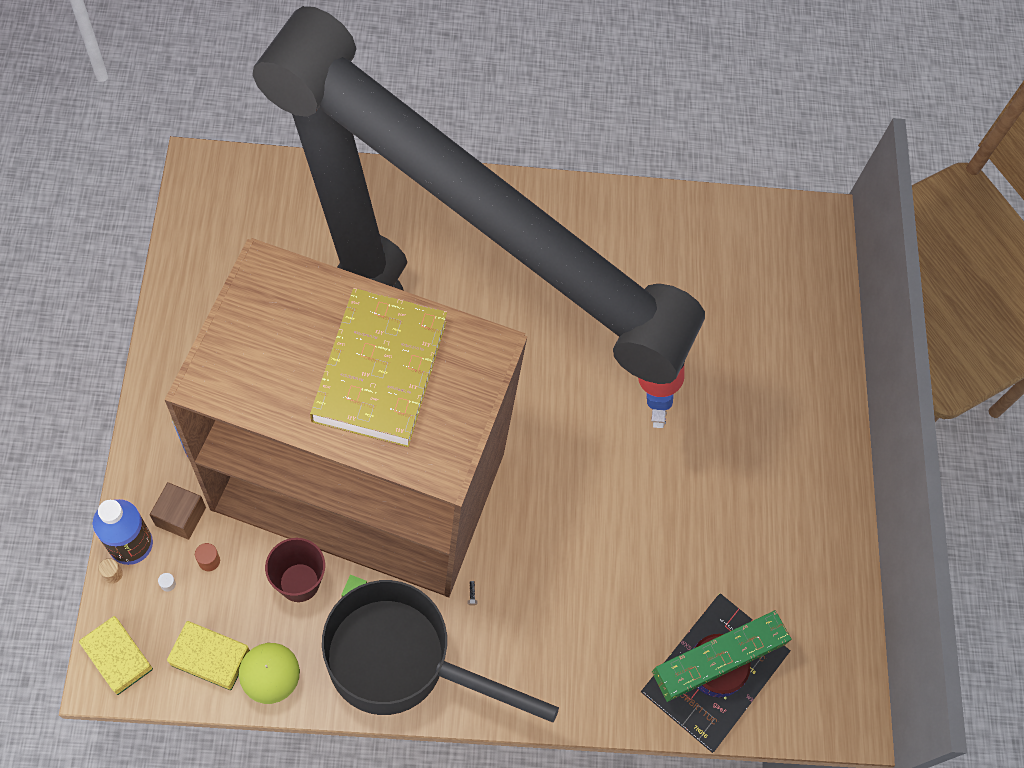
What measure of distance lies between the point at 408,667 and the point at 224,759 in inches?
31.54

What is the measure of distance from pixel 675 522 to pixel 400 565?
1.378ft

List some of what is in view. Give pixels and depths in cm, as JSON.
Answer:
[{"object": "pot", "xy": [399, 652], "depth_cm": 182.7}]

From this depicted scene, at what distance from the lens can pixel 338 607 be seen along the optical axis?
1.768 metres

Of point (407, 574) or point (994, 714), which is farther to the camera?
point (994, 714)

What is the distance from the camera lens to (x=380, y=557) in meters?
1.878

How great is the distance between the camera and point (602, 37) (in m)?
3.229

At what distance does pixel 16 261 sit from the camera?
2840 mm

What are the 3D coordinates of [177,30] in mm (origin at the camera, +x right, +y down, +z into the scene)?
(-816, -863, 3135)

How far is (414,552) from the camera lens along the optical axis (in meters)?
1.885

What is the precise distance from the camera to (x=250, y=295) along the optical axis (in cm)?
159.4

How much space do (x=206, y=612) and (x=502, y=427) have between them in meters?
0.512

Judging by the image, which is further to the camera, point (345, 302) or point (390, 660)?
point (390, 660)

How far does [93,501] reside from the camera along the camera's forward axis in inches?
103.46

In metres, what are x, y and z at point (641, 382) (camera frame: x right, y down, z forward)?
(0.177, -0.002, 1.752)

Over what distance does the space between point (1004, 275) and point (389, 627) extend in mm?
1413

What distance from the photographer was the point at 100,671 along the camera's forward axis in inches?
69.28
